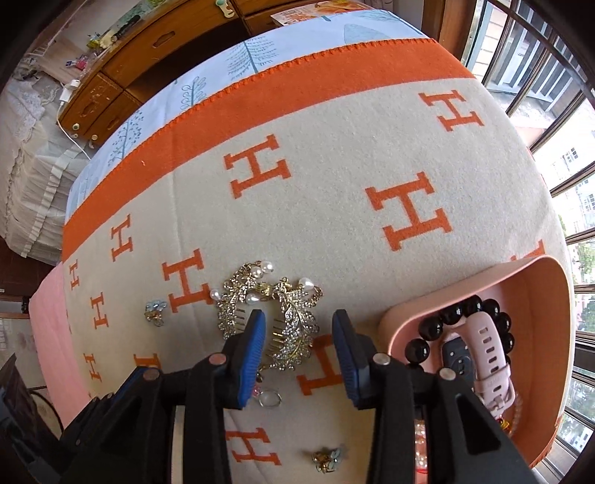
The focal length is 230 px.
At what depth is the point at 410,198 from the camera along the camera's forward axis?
132 millimetres

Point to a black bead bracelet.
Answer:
(461, 312)

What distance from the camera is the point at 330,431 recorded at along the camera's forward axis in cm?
12.7

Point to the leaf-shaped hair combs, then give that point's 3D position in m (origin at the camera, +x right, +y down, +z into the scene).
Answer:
(298,319), at (0.000, 0.039, 0.139)

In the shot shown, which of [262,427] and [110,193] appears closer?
[262,427]

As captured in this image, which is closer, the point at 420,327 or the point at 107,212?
the point at 420,327

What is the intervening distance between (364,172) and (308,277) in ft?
0.26

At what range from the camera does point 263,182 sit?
0.517 feet

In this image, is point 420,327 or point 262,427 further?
point 262,427

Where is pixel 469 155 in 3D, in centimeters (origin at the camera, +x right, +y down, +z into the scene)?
(12.9, -7.6, 12.2)

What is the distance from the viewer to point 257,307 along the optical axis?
5.83 inches

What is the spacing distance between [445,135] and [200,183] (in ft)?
0.66

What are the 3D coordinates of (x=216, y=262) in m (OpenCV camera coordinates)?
(-0.060, 0.004, 0.159)

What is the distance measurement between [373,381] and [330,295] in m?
0.07

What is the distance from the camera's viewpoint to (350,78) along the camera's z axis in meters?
0.15

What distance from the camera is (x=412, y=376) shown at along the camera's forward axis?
0.237ft

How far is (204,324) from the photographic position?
0.516ft

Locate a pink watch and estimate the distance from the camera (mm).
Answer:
[480, 353], 70 mm

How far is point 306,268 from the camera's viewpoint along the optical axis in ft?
0.47

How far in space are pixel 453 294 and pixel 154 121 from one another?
0.34 meters
